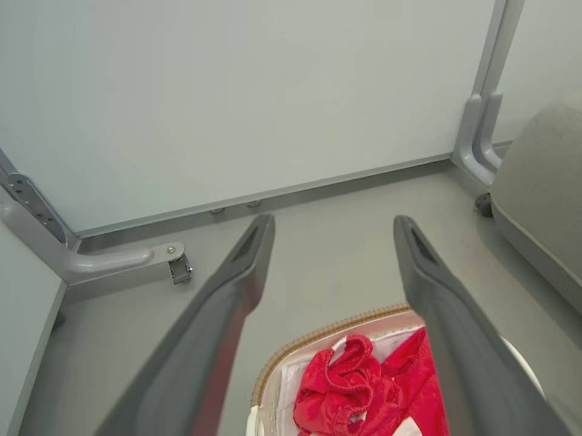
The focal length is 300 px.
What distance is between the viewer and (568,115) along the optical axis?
15.76 inches

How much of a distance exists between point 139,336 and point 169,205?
27.4cm

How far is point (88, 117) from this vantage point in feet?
1.773

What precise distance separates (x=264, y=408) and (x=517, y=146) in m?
0.586

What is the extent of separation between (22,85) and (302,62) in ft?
1.513

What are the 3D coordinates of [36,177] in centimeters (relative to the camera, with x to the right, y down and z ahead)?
(-47.9, -7.7, 59.2)

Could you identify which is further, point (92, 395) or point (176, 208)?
point (176, 208)

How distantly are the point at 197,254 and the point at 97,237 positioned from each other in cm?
28.8

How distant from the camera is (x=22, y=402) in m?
0.440

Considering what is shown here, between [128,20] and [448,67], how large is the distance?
619 mm

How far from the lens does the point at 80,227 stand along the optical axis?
68.8cm

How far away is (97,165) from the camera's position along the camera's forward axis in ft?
1.976

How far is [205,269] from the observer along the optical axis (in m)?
0.676

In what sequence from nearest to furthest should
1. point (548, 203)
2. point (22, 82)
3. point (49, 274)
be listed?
point (548, 203), point (22, 82), point (49, 274)

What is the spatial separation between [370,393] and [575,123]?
489mm

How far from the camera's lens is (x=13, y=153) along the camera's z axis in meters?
0.554

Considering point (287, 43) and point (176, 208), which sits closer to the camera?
point (287, 43)

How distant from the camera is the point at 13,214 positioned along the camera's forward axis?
0.483 metres

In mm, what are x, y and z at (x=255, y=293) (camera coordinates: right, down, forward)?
(-10, 22, 87)

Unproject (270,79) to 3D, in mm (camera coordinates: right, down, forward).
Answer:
(-38, -266, 556)

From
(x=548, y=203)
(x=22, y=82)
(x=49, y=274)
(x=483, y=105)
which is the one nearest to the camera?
(x=548, y=203)

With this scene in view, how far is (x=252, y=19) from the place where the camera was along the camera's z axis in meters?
0.486

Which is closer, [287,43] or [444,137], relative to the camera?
[287,43]
